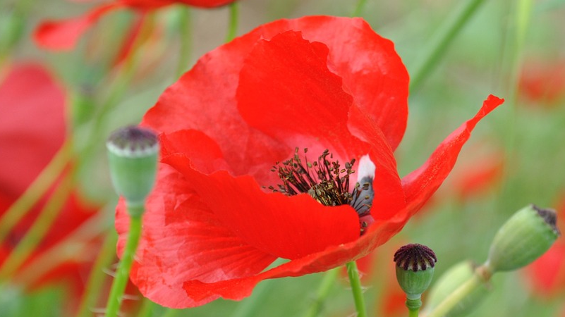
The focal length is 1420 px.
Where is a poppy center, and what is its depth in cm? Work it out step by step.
Pixel: (326, 179)
Opposite edges: (270, 168), (373, 189)
Size in the image = √((373 − 270)² + (189 − 168)²) = 105 px
True size ≈ 2.1 cm
Depth = focal length × true size ÷ size in the image = 1420 × 2.1 ÷ 105 = 28.4 cm
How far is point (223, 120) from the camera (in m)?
0.265
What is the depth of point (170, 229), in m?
0.250
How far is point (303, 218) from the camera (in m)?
0.228
